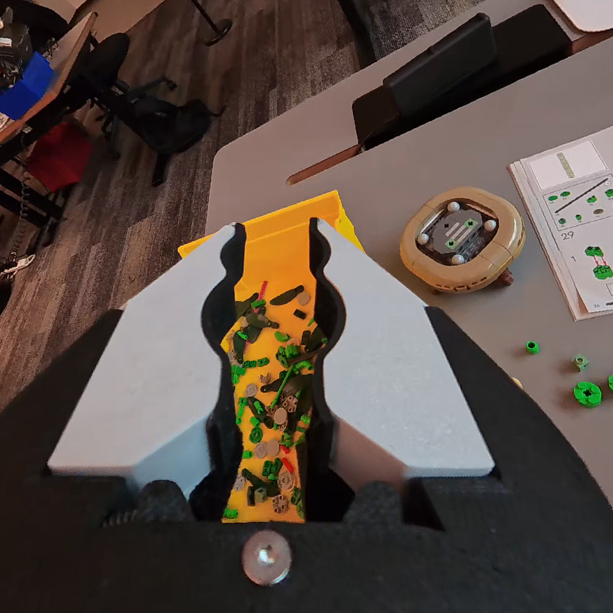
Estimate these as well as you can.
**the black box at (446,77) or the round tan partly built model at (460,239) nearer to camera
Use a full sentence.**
In the depth comparison of the black box at (446,77) and the round tan partly built model at (460,239), the closer one is the round tan partly built model.

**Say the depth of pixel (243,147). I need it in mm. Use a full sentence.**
The range from the camera to pixel (243,147) is 704 mm.

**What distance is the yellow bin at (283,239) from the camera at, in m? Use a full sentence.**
The estimated depth of the yellow bin at (283,239) from the camera is 0.462 m.

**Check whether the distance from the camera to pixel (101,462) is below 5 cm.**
no

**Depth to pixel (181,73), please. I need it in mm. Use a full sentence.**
The camera sees pixel (181,73) at a depth of 2862 mm.

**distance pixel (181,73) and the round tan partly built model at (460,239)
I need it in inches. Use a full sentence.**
Going straight from pixel (181,73) to the round tan partly built model at (460,239) covers 125.3 in.

